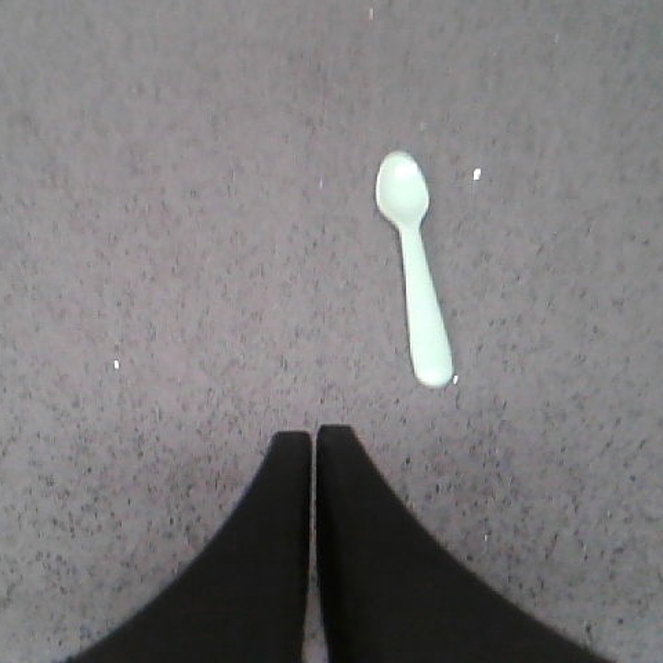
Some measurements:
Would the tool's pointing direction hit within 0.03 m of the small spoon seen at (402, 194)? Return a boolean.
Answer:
False
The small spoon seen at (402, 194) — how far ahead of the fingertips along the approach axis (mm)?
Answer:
Approximately 323 mm.
